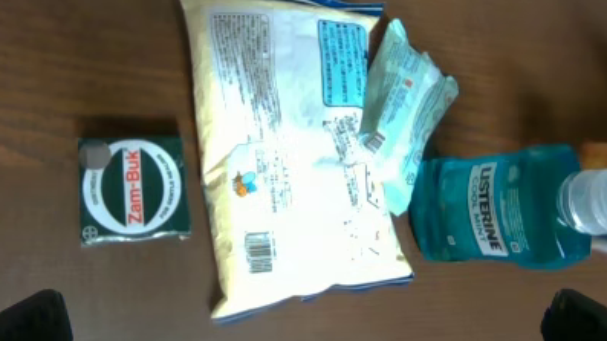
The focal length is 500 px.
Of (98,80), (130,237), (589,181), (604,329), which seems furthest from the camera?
(98,80)

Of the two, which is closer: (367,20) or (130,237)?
(130,237)

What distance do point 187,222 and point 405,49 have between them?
0.659ft

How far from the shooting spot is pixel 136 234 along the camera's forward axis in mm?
290

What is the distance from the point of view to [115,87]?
319 mm

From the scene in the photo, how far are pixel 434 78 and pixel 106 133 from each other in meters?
0.24

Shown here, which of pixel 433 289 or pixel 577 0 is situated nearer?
pixel 433 289

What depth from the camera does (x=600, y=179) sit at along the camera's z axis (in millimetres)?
242

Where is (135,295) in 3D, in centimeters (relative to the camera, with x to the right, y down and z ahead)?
(-10.4, 7.7, 31.0)

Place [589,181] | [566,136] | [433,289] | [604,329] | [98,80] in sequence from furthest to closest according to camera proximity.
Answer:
[566,136] → [433,289] → [98,80] → [589,181] → [604,329]

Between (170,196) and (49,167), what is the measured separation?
0.08 metres

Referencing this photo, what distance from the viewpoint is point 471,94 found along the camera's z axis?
1.373 ft

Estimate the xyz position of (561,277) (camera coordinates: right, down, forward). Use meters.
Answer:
(0.222, 0.092, 0.430)

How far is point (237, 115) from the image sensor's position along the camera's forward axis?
303 millimetres

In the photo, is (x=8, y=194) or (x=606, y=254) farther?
(x=606, y=254)

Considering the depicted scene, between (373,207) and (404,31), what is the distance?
5.99 inches

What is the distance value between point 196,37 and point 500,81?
0.27 metres

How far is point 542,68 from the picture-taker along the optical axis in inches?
17.74

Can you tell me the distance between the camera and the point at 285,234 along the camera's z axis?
0.31 m

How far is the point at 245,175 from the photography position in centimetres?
30.9

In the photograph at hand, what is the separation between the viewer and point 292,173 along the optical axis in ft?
1.01

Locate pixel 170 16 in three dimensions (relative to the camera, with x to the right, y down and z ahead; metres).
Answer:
(-0.092, -0.106, 0.336)

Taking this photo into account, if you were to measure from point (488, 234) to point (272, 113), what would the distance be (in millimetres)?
151
